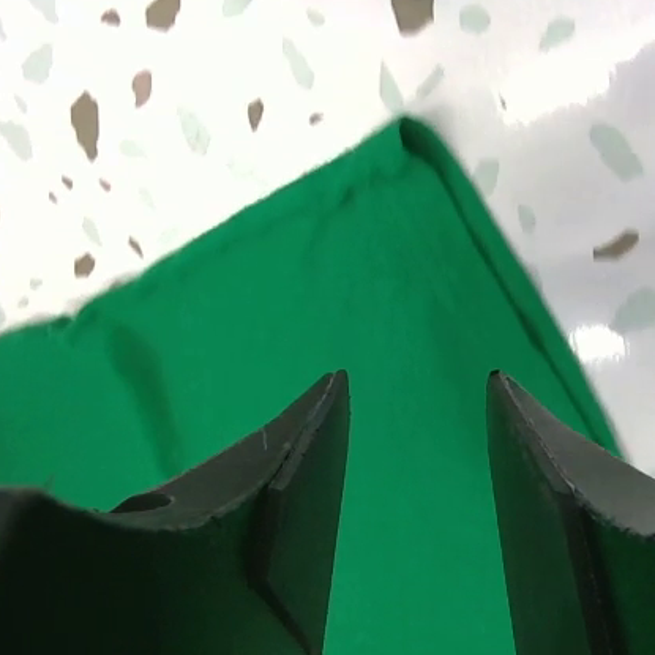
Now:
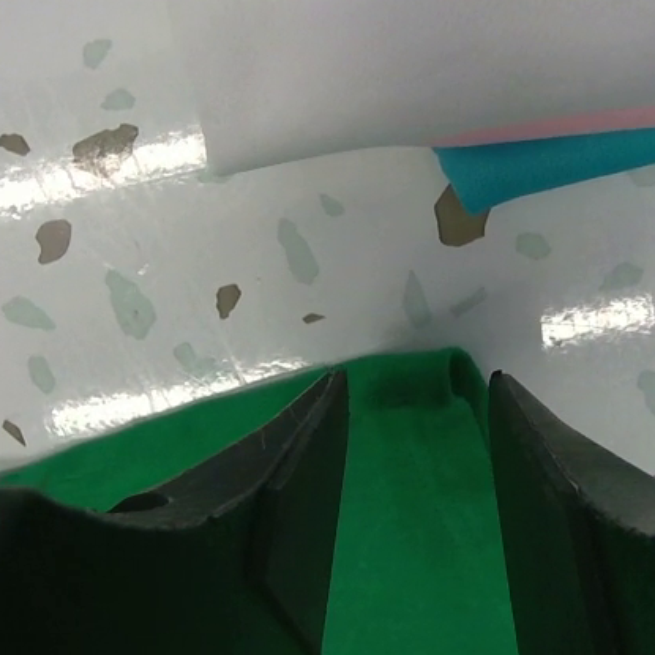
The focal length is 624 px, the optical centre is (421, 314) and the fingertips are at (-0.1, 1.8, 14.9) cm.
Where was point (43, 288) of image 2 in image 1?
[140, 127]
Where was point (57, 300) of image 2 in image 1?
[150, 135]
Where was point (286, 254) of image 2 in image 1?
[290, 66]
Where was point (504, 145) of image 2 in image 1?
out of view
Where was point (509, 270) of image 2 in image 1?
[458, 47]
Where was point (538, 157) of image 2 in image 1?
out of view
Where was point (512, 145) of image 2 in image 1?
out of view
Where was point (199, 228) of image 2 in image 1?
[230, 57]
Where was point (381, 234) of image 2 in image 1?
[354, 34]
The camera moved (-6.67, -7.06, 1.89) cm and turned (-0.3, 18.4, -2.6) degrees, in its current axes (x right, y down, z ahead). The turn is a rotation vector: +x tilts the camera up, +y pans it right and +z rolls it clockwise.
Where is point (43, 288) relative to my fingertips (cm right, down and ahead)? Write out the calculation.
In image 1: (140, 127)
Lens distortion: small
Without the rotation = (140, 127) rotated by (0.3, -18.4, 2.6) degrees = (-142, 58)
Shift in y = 58 - 288 = -230 px
Pixels from centre = 58 - 314 = -256 px
Depth = (focal length × move down - pixels from centre × move ahead) / shift = (624 × (-7.06) - (-256) × 1.89) / (-230) = (-4405.44 - (-483.84)) / (-230) = -3921.6 / (-230) = 17.1 cm
Right of the camera = (x - centre x) × depth / focal length = (43 - 421) × 17.1 / 624 = -10.4 cm
Down from the camera = (y - centre y) × depth / focal length = (288 - 314) × 17.1 / 624 = -0.7 cm
From the fingertips = (right, down, depth) - fingertips = (-10.4, -0.7, 17.1) - (-0.1, 1.8, 14.9) = (-10.3, -2.5, 2.2) cm
Would closing now pinch that exact spot? no
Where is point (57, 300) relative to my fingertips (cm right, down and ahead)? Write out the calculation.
In image 1: (150, 135)
Lens distortion: small
Without the rotation = (150, 135) rotated by (0.3, -18.4, 2.6) degrees = (-127, 70)
Shift in y = 70 - 300 = -230 px
Pixels from centre = 70 - 314 = -244 px
Depth = (focal length × move down - pixels from centre × move ahead) / shift = (624 × (-7.06) - (-244) × 1.89) / (-230) = (-4405.44 - (-461.16)) / (-230) = -3944.28 / (-230) = 17.1 cm
Right of the camera ≈ -10.1 cm
Down from the camera ≈ -0.4 cm
From the fingertips = (right, down, depth) - fingertips = (-10.1, -0.4, 17.1) - (-0.1, 1.8, 14.9) = (-10.0, -2.2, 2.2) cm
Would closing now pinch that exact spot? no
